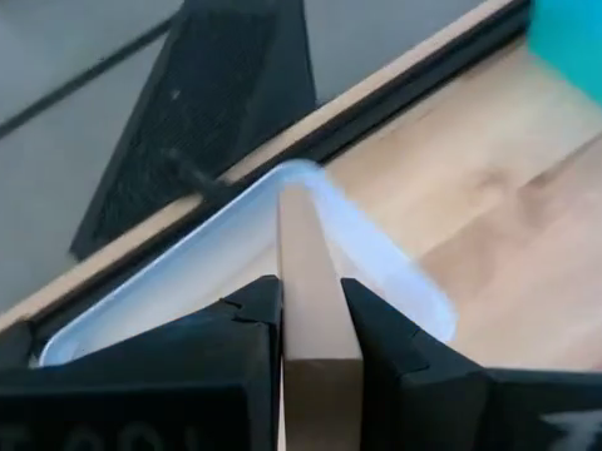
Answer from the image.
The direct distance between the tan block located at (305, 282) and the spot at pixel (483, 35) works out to 300 millimeters.
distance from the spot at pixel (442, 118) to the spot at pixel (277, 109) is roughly 469 millimeters
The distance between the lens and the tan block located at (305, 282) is 102 millimeters.
